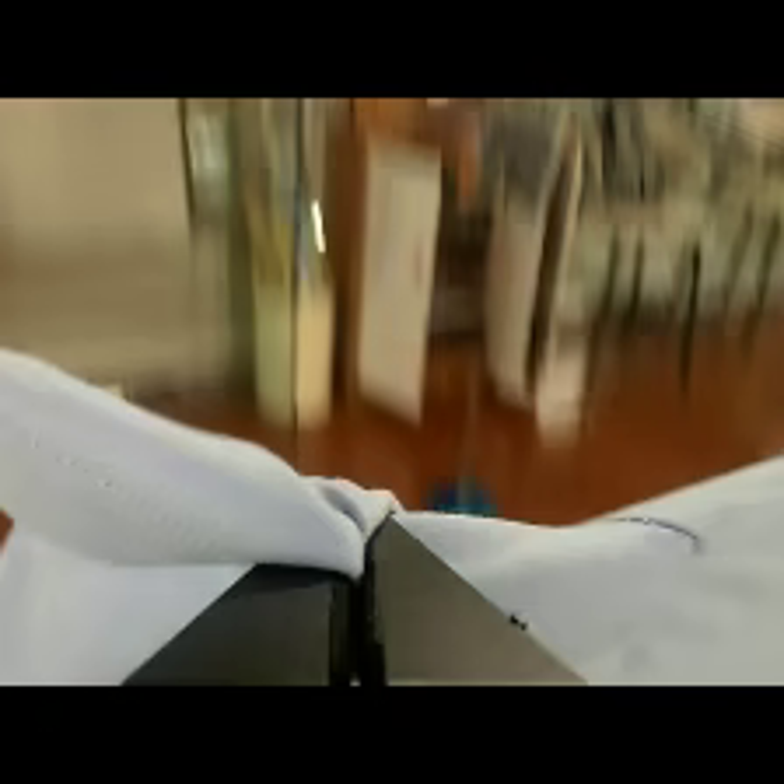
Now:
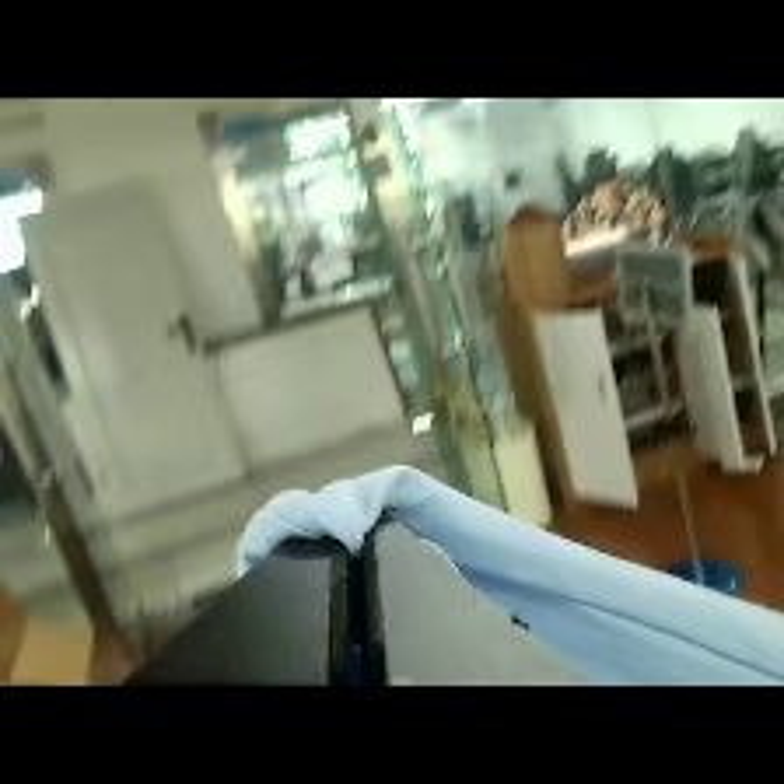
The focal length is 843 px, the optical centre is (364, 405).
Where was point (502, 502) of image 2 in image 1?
[289, 377]
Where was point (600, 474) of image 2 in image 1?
[393, 371]
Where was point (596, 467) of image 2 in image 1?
[391, 363]
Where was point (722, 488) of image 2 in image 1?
[498, 410]
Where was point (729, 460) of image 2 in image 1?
[511, 385]
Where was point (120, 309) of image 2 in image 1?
out of view
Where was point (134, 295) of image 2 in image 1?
out of view
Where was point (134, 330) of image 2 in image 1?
out of view
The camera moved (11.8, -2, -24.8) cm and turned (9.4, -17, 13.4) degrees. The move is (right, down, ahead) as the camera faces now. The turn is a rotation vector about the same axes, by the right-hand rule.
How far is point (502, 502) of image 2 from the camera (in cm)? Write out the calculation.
Same point in image 1: (289, 377)
Lens distortion: small
Without the rotation = (289, 377) rotated by (-9.4, 17, -13.4) degrees = (553, 505)
Disparity in x = 553 - 502 = 51 px
Pixels from centre = 553 - 364 = 189 px
Depth = (focal length * move right - pixels from centre * move ahead) / disparity = (843 * 11.8 - 189 * (-24.8)) / 51 = (9947.4 - (-4687.2)) / 51 = 14634.6 / 51 = 287.0 cm
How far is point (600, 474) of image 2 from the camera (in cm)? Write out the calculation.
Same point in image 1: (393, 371)
Lens distortion: small
Without the rotation = (393, 371) rotated by (-9.4, 17, -13.4) degrees = (660, 475)
Disparity in x = 660 - 600 = 60 px
Pixels from centre = 660 - 364 = 296 px
Depth = (focal length * move right - pixels from centre * move ahead) / disparity = (843 * 11.8 - 296 * (-24.8)) / 60 = (9947.4 - (-7340.8)) / 60 = 17288.2 / 60 = 288.1 cm
